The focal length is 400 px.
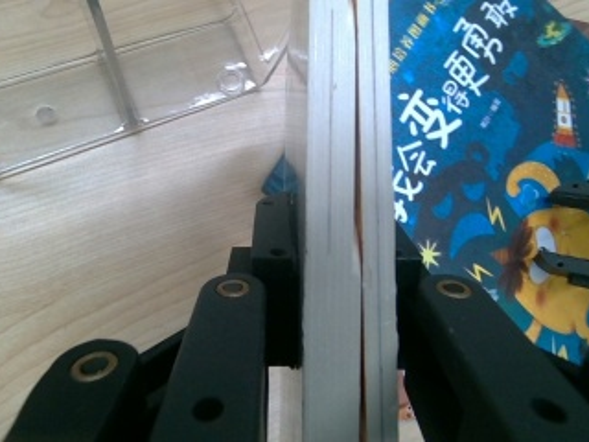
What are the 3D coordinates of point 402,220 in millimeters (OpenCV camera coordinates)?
(61, -1, 230)

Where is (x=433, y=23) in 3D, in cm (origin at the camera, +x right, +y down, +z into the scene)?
(8.4, -12.0, 24.4)

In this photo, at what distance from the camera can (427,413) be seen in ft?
0.245

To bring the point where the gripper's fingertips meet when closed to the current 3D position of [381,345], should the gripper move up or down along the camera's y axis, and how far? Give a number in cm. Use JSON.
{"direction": "down", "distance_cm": 2.1}

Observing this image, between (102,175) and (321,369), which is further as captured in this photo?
(102,175)

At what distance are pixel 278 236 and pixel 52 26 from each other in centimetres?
20.6

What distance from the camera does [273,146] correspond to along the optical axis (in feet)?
0.792

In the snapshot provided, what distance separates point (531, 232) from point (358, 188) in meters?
0.224

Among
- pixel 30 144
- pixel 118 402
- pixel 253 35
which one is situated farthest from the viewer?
pixel 253 35

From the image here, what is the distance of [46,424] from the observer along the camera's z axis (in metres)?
0.048

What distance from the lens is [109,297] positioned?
8.32 inches

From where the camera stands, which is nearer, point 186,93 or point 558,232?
point 186,93

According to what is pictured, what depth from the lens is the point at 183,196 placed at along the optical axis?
22.5cm

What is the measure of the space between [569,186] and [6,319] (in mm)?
327

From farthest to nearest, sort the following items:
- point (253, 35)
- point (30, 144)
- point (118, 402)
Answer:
point (253, 35)
point (30, 144)
point (118, 402)

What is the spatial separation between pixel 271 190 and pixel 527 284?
0.560 feet

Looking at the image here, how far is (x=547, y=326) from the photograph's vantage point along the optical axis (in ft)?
0.836

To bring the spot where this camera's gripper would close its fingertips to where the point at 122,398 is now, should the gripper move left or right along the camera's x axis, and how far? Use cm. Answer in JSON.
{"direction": "left", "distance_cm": 2.9}

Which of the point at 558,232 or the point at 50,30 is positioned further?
the point at 558,232

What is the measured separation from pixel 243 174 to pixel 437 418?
184mm

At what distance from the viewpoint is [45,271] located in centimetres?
20.3

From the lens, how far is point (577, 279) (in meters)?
0.234

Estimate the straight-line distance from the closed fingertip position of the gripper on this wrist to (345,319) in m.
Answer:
0.042

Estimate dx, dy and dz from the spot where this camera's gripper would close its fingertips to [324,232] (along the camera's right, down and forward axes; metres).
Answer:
(0.000, 0.000, -0.037)

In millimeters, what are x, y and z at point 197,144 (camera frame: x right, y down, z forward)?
(-56, -44, 229)

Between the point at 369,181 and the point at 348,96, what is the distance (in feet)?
0.055

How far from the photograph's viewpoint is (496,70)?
25.5 cm
